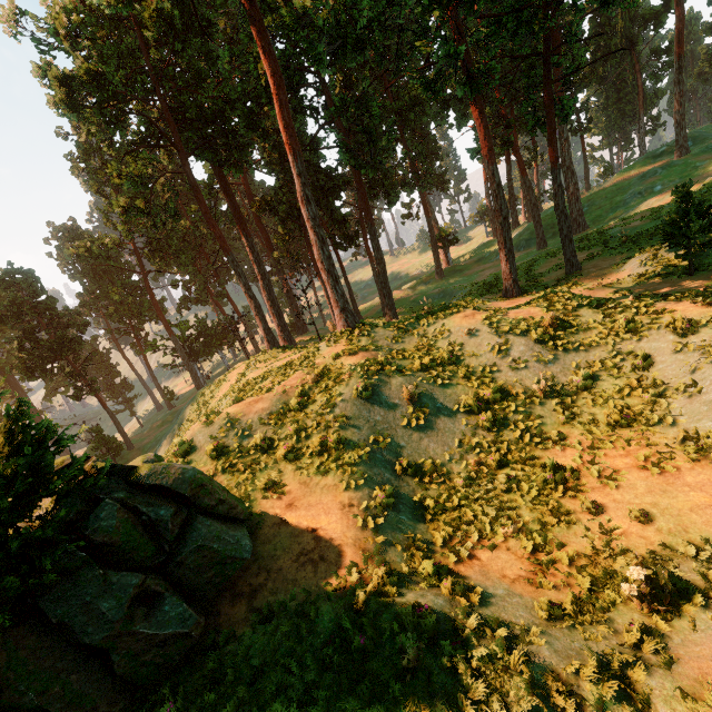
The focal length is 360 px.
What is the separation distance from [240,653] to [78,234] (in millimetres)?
64052

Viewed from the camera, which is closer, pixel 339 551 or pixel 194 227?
pixel 339 551

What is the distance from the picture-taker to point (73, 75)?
2009 centimetres

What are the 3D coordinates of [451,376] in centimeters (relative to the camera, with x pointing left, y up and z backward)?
(-346, -75, -1294)

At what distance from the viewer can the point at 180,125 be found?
83.0 ft

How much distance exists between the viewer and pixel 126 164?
133ft

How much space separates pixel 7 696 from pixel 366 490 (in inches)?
270

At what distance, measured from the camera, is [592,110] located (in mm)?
76625

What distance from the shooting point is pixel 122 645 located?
5.73m

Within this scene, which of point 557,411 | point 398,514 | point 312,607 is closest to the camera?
point 312,607

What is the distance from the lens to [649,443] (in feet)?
28.9

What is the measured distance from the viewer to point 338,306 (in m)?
16.5

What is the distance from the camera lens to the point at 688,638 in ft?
16.1

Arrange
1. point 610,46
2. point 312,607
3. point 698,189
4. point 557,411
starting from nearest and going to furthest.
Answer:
1. point 312,607
2. point 557,411
3. point 698,189
4. point 610,46

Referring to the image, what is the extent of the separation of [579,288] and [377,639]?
62.9 ft

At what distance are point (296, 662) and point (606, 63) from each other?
293 ft

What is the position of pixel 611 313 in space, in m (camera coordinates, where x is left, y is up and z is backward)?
(-9.03, 1.52, -12.59)

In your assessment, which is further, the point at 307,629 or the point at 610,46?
the point at 610,46

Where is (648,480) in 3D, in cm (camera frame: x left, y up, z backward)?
(-654, -278, -797)

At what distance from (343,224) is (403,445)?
31.4 m

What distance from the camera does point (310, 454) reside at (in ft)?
35.6

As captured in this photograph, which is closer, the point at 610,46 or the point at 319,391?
the point at 319,391

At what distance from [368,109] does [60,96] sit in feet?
57.1
